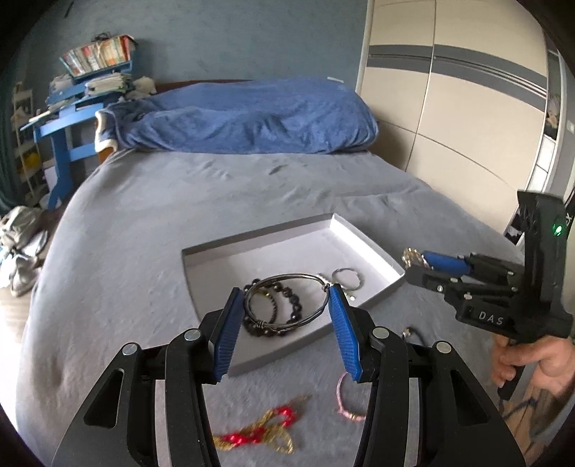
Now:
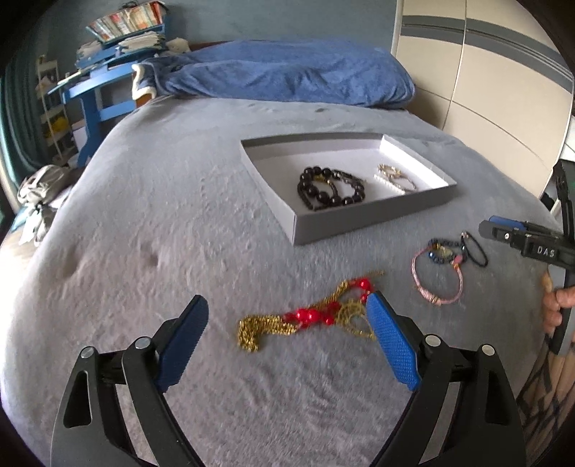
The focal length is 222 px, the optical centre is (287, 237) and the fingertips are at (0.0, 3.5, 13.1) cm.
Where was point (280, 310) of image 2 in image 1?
[220, 432]
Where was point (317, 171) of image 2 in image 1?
[257, 285]
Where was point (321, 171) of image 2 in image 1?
[261, 284]
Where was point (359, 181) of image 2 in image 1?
[297, 300]
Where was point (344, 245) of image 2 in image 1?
[273, 373]
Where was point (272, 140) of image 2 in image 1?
[214, 245]
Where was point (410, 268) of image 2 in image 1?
[335, 388]
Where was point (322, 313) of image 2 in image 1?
[250, 437]
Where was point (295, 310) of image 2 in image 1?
[231, 432]
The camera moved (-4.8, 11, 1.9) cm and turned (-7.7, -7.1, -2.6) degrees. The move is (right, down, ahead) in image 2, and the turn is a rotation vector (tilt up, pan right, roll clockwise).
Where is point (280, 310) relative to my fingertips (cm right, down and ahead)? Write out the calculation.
Same point in image 1: (220, 432)
Lens distortion: too large to triangulate
Estimated depth: about 15.5 cm
Right of the camera: about -0.5 cm
Down from the camera: about 5.3 cm
Offset = (right, down, depth) - fingertips = (-0.5, 5.3, 15.5) - (0.0, 3.5, 13.1) = (-0.5, 1.8, 2.4) cm
Between the fingers? no
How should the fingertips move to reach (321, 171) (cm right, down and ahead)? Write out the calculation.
Same point in image 1: (261, 284)
Lens distortion: small
Without the rotation = (261, 284) rotated by (7.7, 7.1, 2.6) degrees = (288, 253)
Disparity in y = 253 - 171 = 82 px
Pixels from centre = 253 - 237 = 16 px
Depth = (focal length * move down - pixels from centre * move ahead) / disparity = (222 * 11 - 16 * 1.9) / 82 = (2442 - 30.4) / 82 = 2411.6 / 82 = 29.4 cm
Right of the camera: about 4.7 cm
Down from the camera: about -9.1 cm
Offset = (right, down, depth) - fingertips = (4.7, -9.1, 29.4) - (0.0, 3.5, 13.1) = (4.7, -12.6, 16.3) cm
Between the fingers? no
